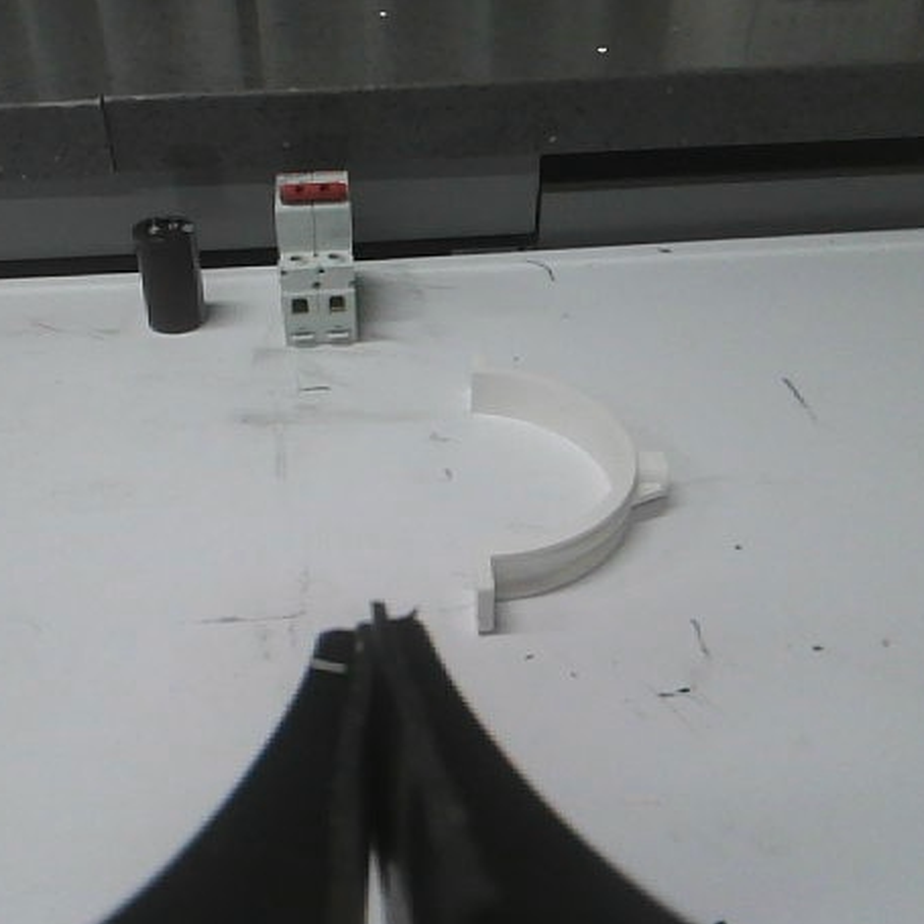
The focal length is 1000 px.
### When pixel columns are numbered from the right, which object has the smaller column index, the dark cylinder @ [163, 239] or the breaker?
The breaker

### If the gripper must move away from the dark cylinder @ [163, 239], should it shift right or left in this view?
Right

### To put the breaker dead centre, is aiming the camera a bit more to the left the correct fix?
Yes

